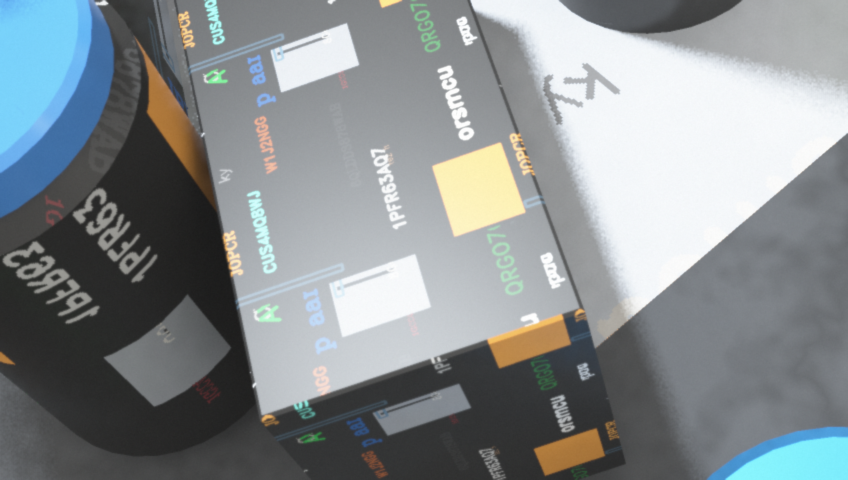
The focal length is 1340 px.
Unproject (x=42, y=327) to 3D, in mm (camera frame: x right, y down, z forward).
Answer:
(-86, 20, 301)

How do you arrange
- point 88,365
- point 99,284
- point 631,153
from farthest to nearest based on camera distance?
point 631,153 → point 88,365 → point 99,284

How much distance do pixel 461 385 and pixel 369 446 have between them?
0.093 ft

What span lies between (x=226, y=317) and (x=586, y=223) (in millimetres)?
108

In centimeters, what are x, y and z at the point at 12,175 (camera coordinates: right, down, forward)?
(-8.1, -1.3, 26.5)

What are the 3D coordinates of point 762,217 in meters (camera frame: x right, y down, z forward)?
(0.094, -0.006, 0.372)

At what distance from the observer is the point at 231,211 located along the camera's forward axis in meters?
0.30

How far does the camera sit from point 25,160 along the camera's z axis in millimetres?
265

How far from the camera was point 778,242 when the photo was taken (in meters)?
0.37

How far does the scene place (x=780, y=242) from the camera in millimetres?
367

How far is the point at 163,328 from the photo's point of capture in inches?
12.68

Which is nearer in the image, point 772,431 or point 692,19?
point 772,431

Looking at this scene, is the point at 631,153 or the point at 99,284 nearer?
the point at 99,284

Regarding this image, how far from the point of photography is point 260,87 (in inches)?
12.41

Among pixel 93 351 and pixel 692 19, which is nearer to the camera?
pixel 93 351

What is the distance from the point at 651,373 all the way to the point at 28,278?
163 mm

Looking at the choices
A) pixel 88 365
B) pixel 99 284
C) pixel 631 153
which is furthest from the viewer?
pixel 631 153

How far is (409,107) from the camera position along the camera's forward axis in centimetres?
30.3

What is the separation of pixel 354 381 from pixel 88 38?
0.09 m

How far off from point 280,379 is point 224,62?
0.09 m

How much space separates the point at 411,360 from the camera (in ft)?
0.89

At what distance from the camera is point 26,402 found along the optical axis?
39.5 cm

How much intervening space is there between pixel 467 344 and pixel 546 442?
0.06 m
